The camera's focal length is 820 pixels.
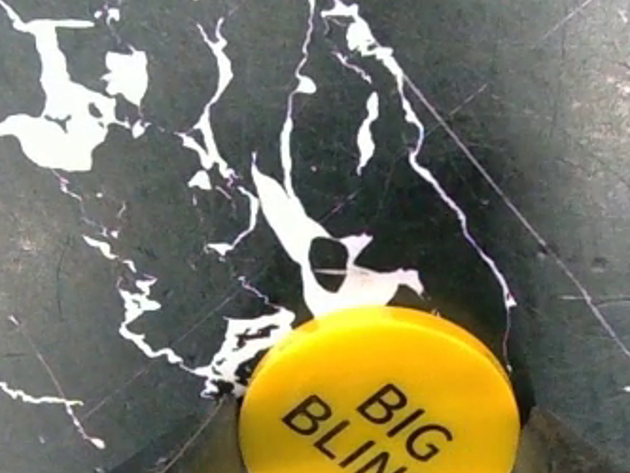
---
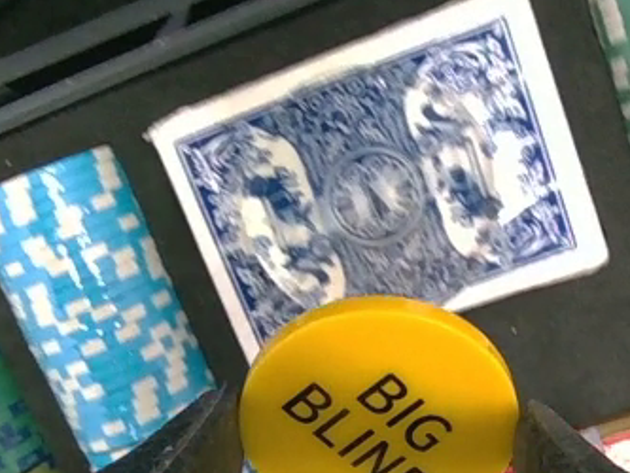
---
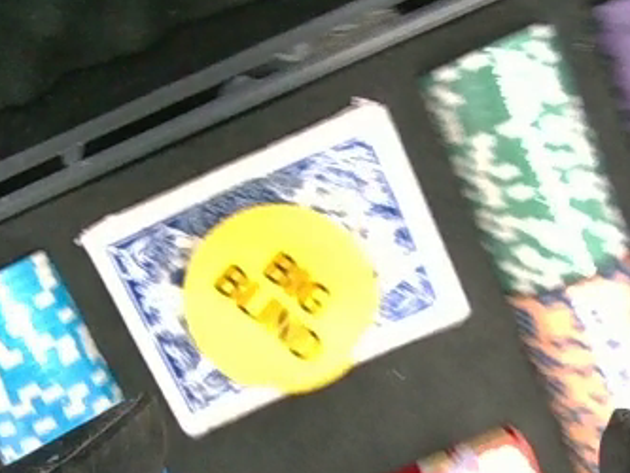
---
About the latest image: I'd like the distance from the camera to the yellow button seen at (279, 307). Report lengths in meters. 0.217
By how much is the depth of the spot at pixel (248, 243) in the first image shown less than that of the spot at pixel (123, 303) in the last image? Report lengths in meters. 0.098
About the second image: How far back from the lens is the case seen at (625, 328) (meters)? 0.191
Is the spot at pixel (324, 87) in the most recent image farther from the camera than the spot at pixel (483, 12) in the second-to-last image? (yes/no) yes
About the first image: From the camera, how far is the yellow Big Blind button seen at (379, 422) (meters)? 0.137
